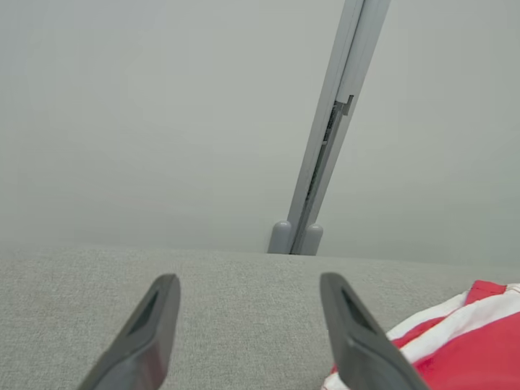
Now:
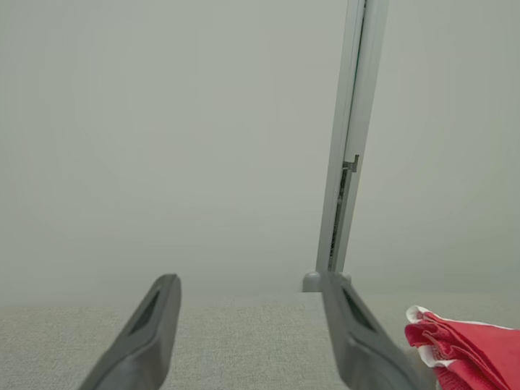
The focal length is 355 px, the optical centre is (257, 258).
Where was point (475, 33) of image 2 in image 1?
out of view
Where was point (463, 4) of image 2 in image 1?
out of view
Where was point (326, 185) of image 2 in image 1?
[312, 126]
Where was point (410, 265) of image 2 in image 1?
[384, 221]
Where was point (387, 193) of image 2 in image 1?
[375, 143]
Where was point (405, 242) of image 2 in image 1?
[383, 197]
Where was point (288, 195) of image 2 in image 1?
[268, 133]
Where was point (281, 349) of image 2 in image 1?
[260, 335]
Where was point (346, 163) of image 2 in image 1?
[337, 103]
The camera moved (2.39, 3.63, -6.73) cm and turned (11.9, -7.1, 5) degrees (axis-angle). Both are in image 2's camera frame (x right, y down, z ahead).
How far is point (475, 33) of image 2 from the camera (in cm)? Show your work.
Match in image 1: out of view, so can't triangulate
Depth by eye ≈ 67.2 cm
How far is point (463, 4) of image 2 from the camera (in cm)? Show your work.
Match in image 1: out of view, so can't triangulate
Depth by eye ≈ 65.2 cm
